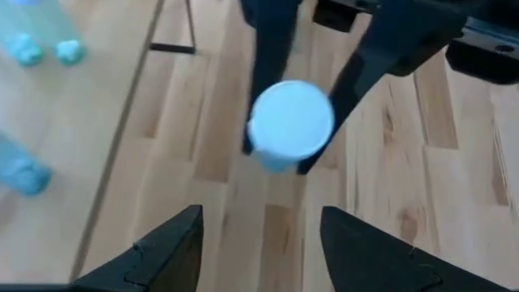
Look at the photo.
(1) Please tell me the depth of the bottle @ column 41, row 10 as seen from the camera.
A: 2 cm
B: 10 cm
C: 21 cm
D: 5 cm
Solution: C
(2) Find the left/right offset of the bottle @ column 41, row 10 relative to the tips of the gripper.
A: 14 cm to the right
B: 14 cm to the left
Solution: B
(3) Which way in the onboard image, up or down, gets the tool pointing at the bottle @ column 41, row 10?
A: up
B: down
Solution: A
